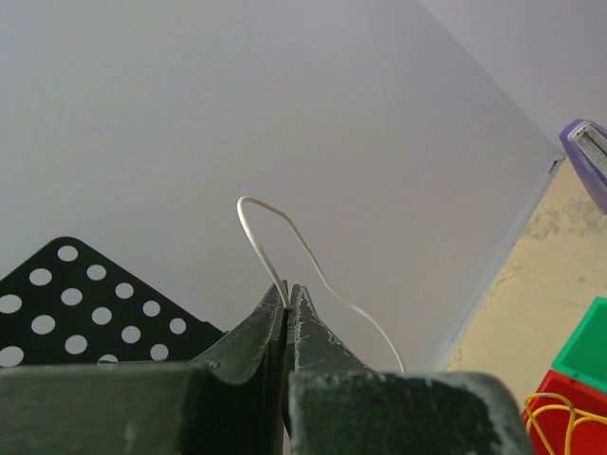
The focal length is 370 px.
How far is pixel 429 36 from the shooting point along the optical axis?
79.6 cm

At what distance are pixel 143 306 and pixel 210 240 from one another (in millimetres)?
150

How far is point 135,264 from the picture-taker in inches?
21.31

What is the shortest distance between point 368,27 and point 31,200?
66.6 cm

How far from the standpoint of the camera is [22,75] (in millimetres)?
514

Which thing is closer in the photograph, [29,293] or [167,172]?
[29,293]

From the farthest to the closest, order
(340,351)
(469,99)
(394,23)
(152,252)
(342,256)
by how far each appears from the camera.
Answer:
(469,99) > (394,23) > (342,256) > (152,252) > (340,351)

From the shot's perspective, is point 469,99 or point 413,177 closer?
point 413,177

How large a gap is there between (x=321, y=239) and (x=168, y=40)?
0.426 m

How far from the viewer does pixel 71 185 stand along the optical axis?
1.706ft

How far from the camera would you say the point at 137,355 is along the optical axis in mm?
462

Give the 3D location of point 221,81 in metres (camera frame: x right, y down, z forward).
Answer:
(-0.150, -0.254, 0.625)

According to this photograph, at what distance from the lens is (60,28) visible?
0.536m

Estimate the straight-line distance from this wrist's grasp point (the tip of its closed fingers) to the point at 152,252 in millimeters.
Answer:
467

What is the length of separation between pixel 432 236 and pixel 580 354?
13.71 inches

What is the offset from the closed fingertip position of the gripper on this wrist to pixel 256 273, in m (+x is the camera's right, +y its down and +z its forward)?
(-0.081, 0.048, 0.479)

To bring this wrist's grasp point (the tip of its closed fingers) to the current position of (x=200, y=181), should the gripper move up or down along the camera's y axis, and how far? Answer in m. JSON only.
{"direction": "up", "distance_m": 0.104}

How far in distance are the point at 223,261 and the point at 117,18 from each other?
41.2cm

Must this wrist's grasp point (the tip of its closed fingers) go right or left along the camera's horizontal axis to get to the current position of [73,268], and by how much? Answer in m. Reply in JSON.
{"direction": "left", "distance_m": 0.296}

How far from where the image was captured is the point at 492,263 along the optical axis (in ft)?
2.721

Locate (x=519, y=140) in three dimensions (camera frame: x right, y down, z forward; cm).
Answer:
(49.6, -21.3, 86.7)

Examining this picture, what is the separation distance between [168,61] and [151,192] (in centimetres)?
21.7

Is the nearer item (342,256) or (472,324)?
(342,256)

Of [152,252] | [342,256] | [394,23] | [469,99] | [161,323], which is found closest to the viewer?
[161,323]

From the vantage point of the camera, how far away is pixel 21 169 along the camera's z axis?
499mm

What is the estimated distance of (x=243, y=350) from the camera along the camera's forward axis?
82mm

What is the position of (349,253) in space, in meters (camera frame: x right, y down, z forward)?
(0.078, 0.045, 0.722)
